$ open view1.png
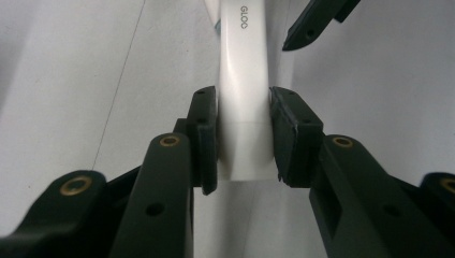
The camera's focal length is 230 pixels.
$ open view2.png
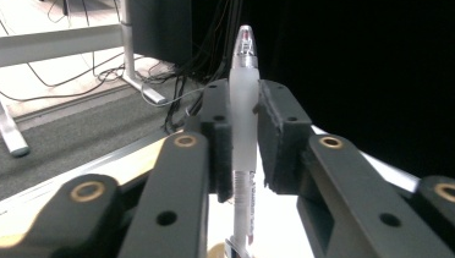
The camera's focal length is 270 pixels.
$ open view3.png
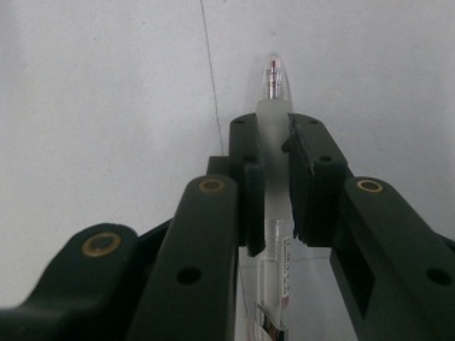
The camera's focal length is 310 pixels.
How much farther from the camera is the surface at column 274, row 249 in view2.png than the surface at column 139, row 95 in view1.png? 15.1 cm
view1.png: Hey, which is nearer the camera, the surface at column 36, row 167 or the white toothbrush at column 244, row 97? the white toothbrush at column 244, row 97
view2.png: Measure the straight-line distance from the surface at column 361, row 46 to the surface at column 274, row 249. 95.9 cm
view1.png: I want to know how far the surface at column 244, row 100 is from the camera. 8.3 cm
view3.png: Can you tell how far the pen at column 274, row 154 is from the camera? 9.7 cm
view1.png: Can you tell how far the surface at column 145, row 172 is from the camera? 6.0 cm
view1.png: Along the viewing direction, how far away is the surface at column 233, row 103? 8.3 cm
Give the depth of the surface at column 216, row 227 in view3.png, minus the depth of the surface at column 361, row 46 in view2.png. -94.2 cm
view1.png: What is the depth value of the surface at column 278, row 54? 13.9 cm
